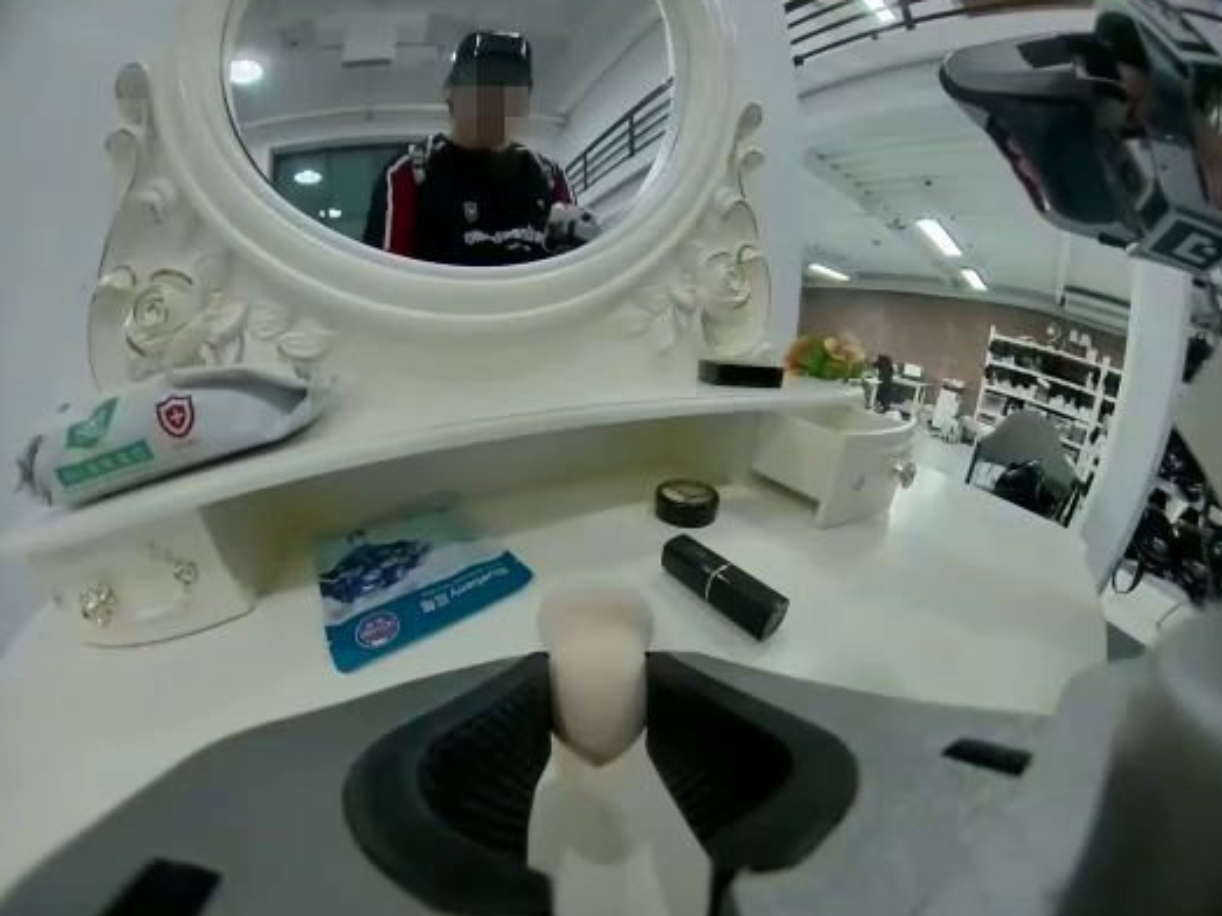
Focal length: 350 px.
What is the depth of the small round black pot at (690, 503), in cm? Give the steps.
Actual size ≈ 4.8 cm
Opposite edges: (655, 504), (718, 504)
Apparent size = 718 − 655 = 63 px
Distance from the camera = focal length × actual size ÷ apparent size = 350 × 4.8 ÷ 63 = 26.7 cm
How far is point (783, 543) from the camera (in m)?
0.230
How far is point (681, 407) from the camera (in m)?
0.231
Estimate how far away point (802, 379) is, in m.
0.362
